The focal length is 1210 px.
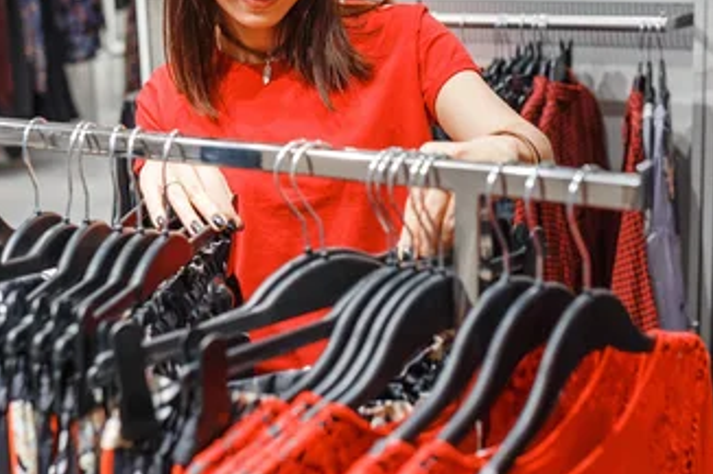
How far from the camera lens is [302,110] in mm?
1607

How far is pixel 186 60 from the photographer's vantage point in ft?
5.29

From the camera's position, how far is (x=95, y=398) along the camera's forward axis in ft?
3.35

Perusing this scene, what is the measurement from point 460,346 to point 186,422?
23 centimetres

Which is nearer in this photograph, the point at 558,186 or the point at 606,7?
the point at 558,186

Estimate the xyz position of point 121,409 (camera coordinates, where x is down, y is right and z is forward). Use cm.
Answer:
(14, -19, 97)

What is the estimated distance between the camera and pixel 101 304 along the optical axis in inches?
43.4

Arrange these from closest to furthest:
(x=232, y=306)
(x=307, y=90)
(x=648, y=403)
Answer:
(x=648, y=403)
(x=232, y=306)
(x=307, y=90)

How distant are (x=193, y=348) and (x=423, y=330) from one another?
8.3 inches

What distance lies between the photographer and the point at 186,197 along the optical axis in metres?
1.37

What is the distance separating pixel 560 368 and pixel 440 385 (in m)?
0.10

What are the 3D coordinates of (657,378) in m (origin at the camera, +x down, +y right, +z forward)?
(0.13, 0.27, 1.10)

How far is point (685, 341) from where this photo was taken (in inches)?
44.8

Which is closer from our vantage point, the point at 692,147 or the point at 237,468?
the point at 237,468

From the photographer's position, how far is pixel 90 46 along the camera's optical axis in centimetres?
671

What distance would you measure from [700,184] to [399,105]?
86 cm

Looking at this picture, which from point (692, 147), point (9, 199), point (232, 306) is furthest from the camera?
point (9, 199)

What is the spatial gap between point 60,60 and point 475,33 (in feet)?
14.6

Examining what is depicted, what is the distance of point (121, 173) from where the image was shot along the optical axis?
192 cm

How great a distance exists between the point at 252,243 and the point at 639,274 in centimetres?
83

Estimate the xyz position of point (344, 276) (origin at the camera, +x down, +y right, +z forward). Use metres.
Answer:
(0.04, -0.01, 1.16)

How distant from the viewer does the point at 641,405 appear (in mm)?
1074

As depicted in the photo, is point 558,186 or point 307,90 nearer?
point 558,186
